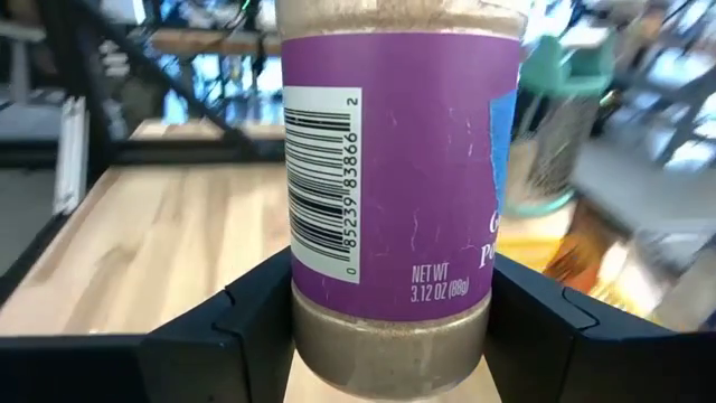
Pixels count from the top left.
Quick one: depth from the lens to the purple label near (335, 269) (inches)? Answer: About 2.7 in
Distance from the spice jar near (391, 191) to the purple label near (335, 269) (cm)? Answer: About 1.9 cm
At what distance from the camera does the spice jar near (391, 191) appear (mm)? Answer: About 62 mm
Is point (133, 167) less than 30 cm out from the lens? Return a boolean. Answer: False
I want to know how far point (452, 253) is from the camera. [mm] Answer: About 66 mm
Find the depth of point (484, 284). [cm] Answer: About 7.6 cm
